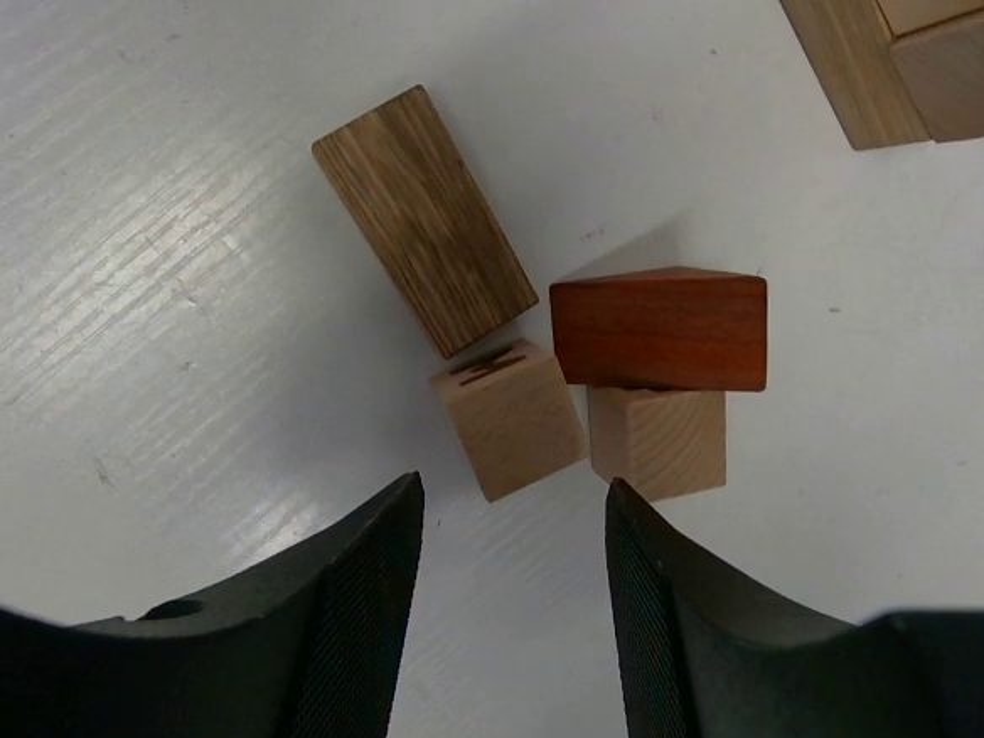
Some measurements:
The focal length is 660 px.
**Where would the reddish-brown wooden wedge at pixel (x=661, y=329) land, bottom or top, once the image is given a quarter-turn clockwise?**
bottom

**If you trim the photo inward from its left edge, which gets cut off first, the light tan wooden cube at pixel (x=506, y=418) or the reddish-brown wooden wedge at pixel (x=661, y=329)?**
the light tan wooden cube

